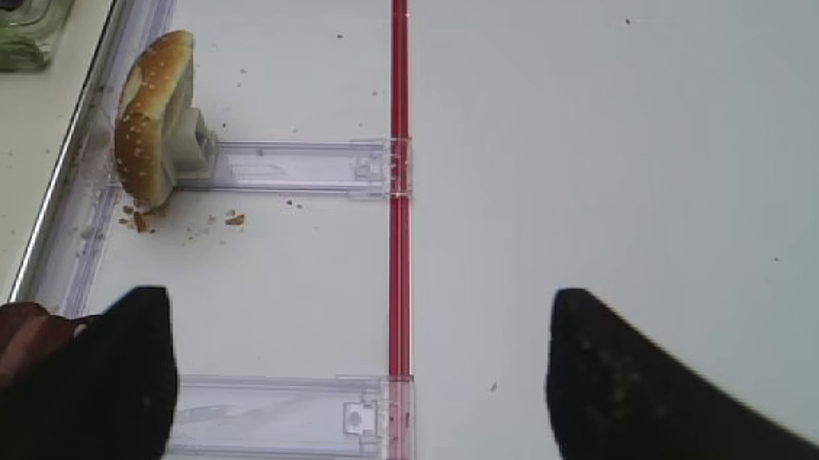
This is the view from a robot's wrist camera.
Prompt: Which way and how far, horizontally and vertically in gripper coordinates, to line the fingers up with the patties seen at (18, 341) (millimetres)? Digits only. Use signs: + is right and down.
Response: -138, 105

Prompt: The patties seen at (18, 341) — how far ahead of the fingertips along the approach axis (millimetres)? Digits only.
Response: 141

